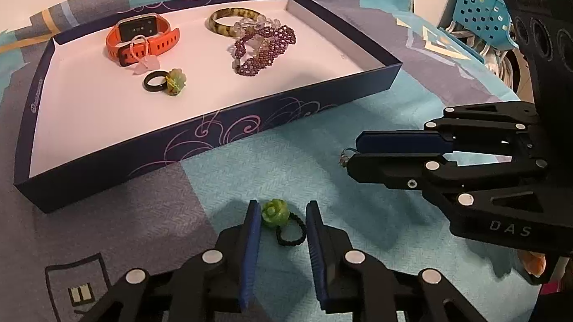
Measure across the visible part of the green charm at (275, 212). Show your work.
Actual span ≈ 1.4 cm
Edges: (273, 198), (278, 226)
Apparent span = √((278 − 273)² + (226 − 198)²) = 28 px
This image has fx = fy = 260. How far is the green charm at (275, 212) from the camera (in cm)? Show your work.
Distance = focal length × actual span ÷ apparent span = 260 × 1.4 ÷ 28 = 13.0 cm
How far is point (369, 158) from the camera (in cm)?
13.2
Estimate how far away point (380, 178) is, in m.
0.131
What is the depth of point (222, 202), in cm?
13.0
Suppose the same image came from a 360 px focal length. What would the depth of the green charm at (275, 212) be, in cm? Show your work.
Distance = focal length × actual span ÷ apparent span = 360 × 1.4 ÷ 28 = 18.0 cm
